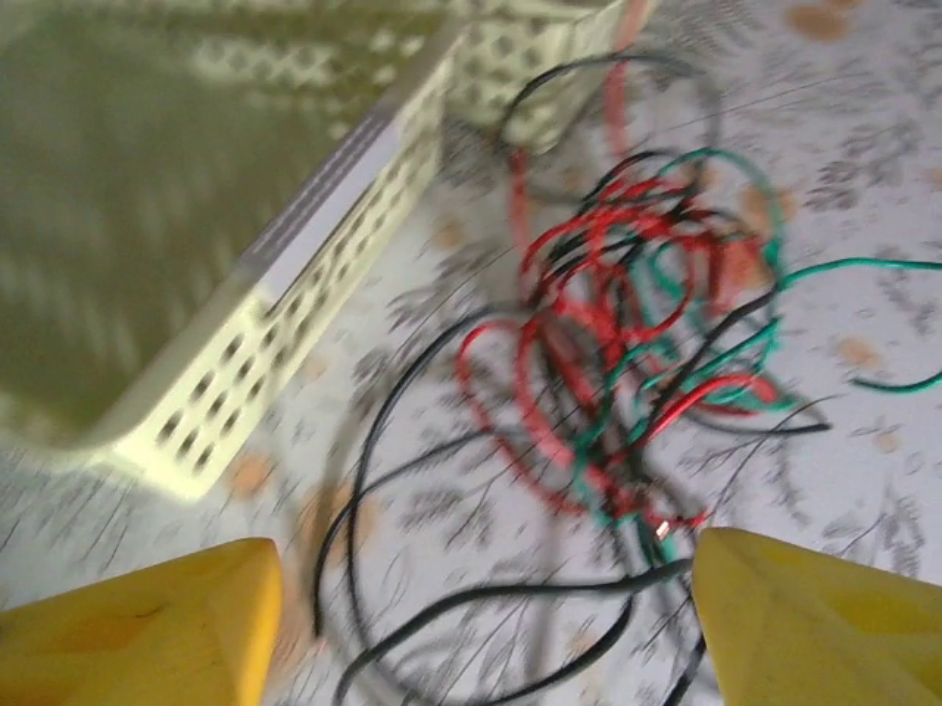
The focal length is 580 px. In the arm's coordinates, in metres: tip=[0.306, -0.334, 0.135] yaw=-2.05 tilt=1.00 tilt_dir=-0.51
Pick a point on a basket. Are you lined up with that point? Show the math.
Basket: pixel (187, 368)
Where the gripper would land if lowered straight down: (471, 632)
Gap right in the picture ≈ -0.074 m
Gap up in the picture ≈ 0.054 m
Picture right, in the arm's axes = (cos(yaw), sin(yaw)) = (cos(-2.05), sin(-2.05)) = (-0.461, -0.887)
Picture up, in the arm's axes = (-sin(yaw), cos(yaw)) = (0.887, -0.461)
Move = gap right × picture right + gap up × picture up = -0.074 × (-0.461, -0.887) + 0.054 × (0.887, -0.461) = (0.082, 0.041) m
Target = tip + move = (0.306, -0.334) + (0.082, 0.041) = (0.388, -0.293) m
Length of the move = √(0.082² + 0.041²) = 0.092 m
Lined up (within 0.02 m)? 0.092 ≥ 0.02, so no
